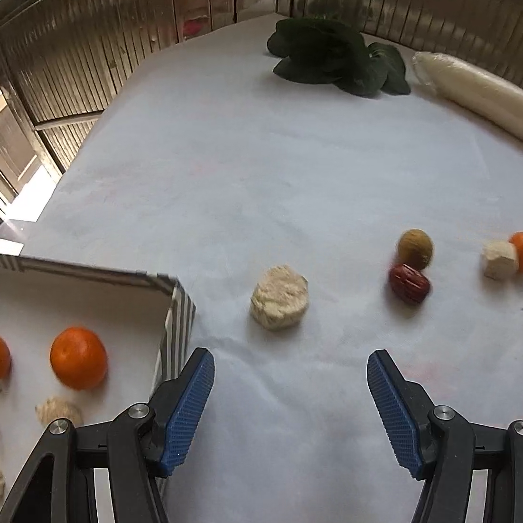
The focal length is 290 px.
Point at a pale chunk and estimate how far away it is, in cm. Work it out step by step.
Location: (279, 298)
Edges: (262, 326), (298, 273)
Size in the image = √((298 - 262)² + (326 - 273)²) = 64 px
True size ≈ 3.3 cm
Depth = focal length × true size / size in the image = 290 × 3.3 / 64 = 15.0 cm
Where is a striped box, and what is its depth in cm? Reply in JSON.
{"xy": [176, 304], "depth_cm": 12.0}
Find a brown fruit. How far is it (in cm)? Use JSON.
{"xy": [415, 248], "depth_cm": 15.7}
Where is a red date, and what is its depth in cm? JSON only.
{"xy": [410, 284], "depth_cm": 15.1}
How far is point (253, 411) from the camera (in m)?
0.134
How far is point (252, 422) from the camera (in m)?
0.132
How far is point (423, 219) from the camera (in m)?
0.191
